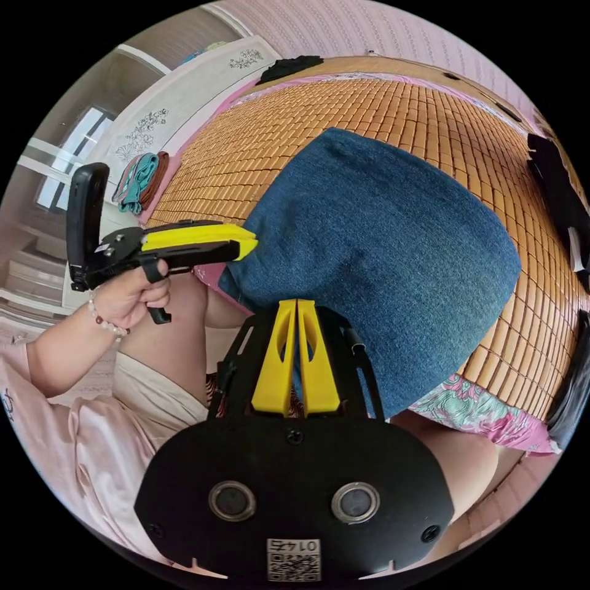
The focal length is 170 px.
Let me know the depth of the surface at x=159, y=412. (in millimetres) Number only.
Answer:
175
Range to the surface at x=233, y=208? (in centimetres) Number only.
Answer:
29
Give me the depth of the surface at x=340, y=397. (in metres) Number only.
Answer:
0.06
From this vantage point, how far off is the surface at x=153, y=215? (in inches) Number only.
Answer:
21
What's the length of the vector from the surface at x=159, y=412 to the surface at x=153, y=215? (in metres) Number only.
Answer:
0.75
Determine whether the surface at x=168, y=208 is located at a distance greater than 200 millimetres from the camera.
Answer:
Yes.
